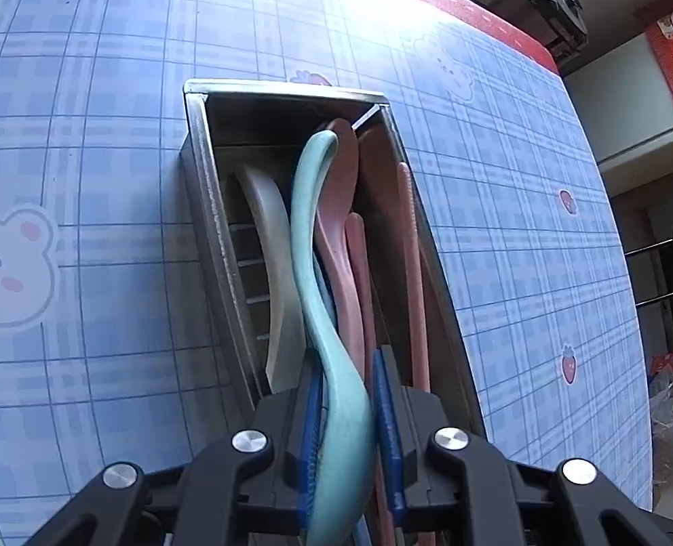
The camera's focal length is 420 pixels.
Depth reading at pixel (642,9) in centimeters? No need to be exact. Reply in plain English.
112 cm.
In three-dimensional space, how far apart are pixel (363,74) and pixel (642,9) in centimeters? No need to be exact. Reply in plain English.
Estimated: 181 cm.
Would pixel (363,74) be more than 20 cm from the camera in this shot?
yes
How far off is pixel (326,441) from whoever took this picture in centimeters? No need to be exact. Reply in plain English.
10 cm or so.
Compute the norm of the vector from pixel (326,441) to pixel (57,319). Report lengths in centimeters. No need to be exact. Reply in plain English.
Around 11 cm.
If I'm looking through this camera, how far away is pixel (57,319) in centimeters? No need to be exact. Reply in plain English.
About 13 cm from the camera.
